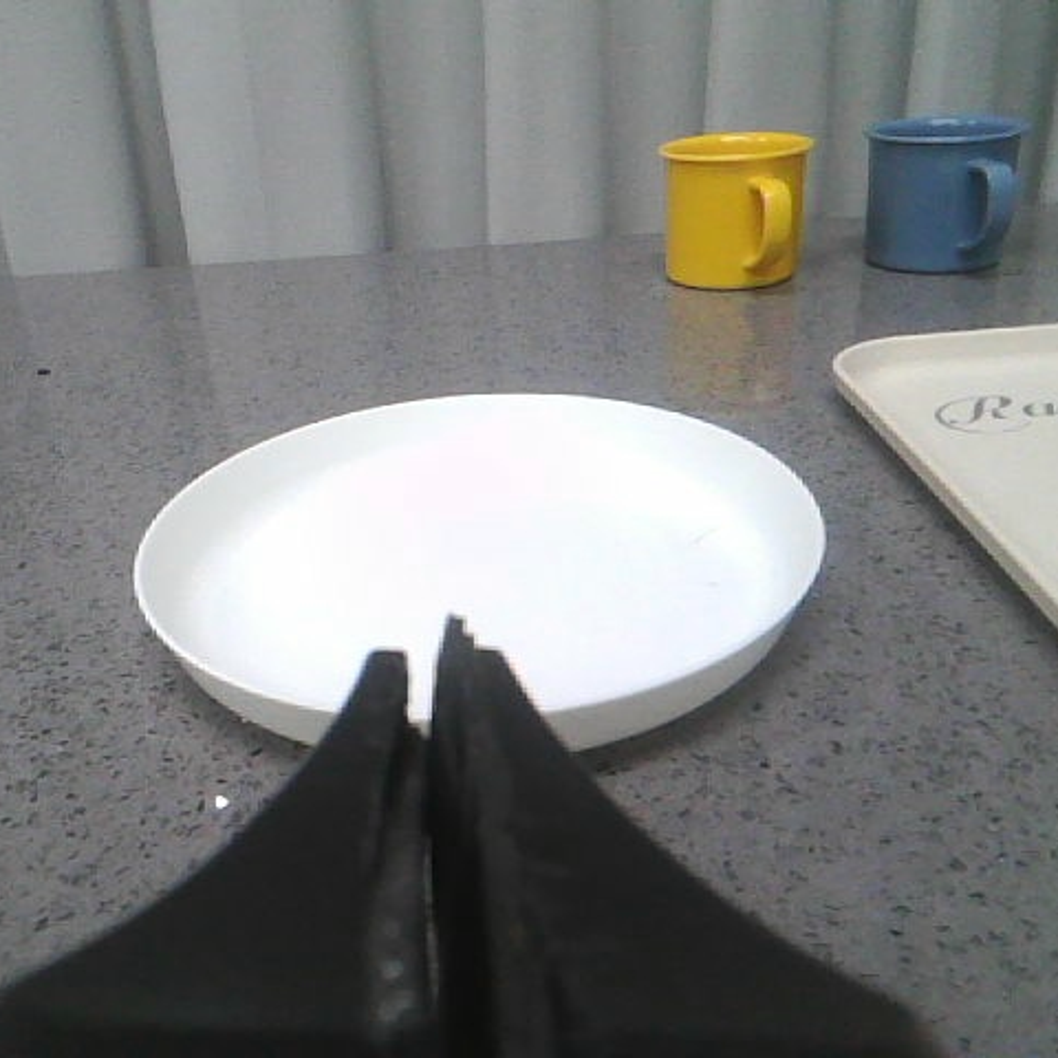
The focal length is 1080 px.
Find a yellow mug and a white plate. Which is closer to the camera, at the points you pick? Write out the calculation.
Yellow mug: pixel (735, 181), depth ~ 53.9 cm
White plate: pixel (622, 545), depth ~ 31.8 cm
Compare the depths: 31.8 < 53.9
Answer: white plate
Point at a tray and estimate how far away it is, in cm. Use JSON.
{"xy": [1019, 419], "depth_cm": 37.3}
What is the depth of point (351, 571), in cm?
31.9
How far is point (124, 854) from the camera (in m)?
0.218
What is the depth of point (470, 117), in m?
0.693
